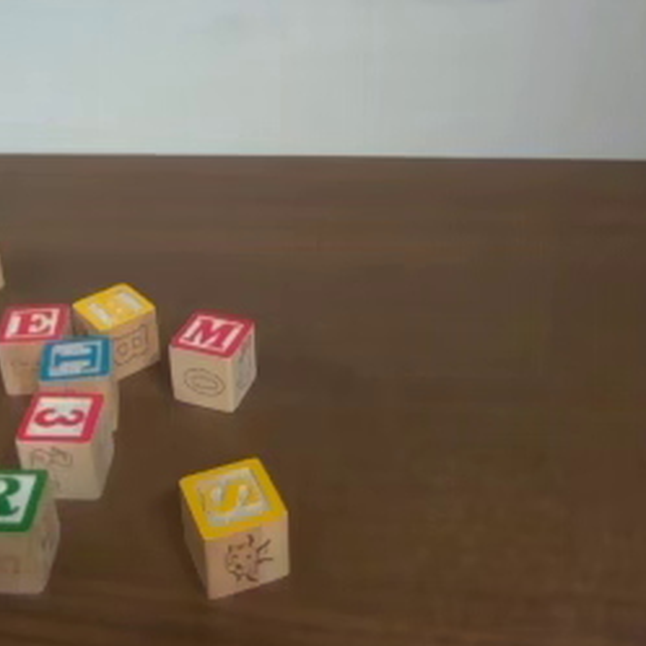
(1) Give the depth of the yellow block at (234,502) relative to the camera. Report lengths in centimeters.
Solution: 29.2 cm
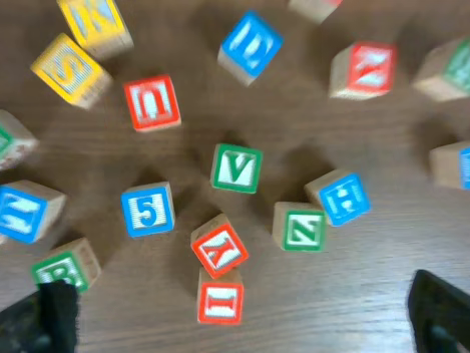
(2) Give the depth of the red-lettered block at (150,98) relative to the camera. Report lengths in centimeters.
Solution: 21.1 cm
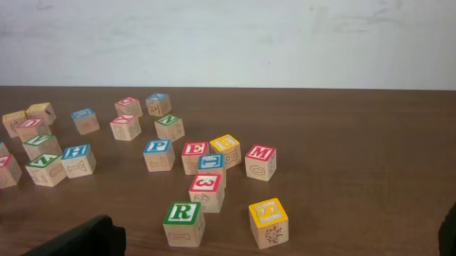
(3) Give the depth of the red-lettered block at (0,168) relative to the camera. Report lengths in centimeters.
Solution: 38.1 cm
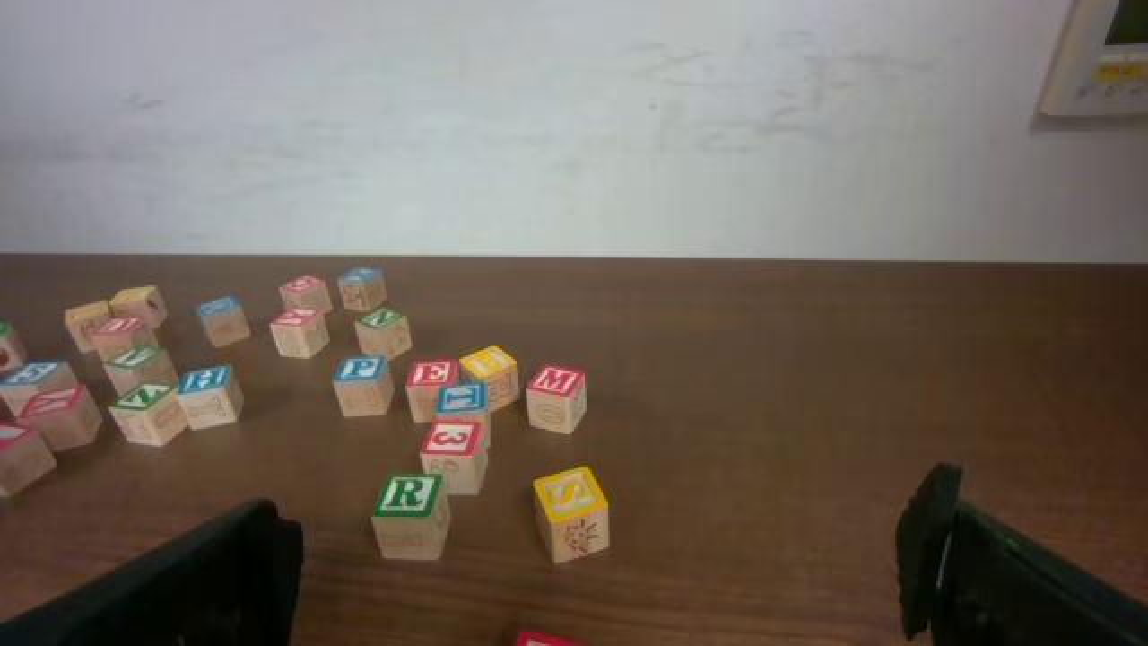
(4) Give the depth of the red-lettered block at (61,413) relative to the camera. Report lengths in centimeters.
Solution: 38.0 cm
